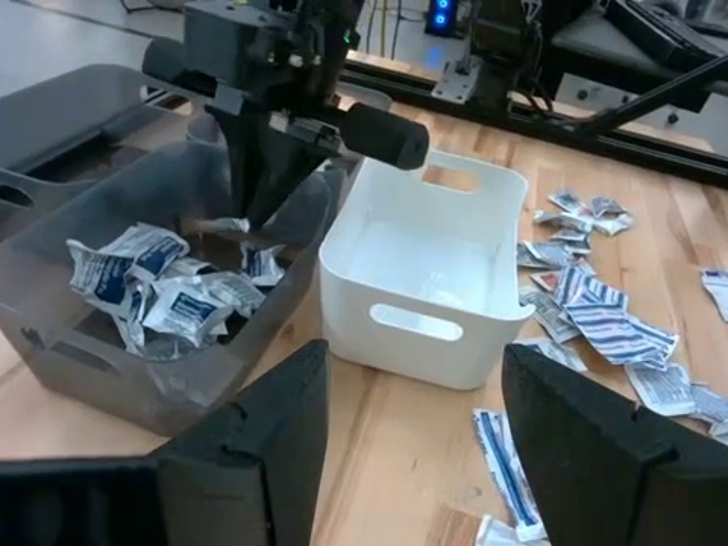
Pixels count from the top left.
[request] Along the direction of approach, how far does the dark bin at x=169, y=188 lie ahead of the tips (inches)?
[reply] Roughly 11.4 in.
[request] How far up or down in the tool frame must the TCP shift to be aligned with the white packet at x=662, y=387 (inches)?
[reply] Move the gripper 5.8 in down.
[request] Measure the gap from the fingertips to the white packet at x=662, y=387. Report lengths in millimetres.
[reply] Around 332 mm, I'd say.
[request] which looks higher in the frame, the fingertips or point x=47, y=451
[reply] The fingertips are higher in the frame.
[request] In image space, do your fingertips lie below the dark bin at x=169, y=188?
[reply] Yep.
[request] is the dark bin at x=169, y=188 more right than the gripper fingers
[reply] Nope.
